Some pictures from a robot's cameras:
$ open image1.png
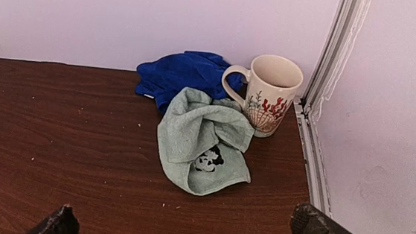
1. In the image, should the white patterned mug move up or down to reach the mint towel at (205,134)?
down
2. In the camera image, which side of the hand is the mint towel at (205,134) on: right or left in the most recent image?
right
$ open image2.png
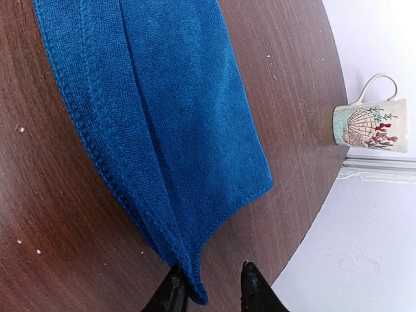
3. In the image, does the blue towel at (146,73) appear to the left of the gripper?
yes
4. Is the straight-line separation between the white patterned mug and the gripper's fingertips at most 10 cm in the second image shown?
no
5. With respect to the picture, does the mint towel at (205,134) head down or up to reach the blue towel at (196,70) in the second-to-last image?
up
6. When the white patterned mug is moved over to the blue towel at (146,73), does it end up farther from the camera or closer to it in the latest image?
closer
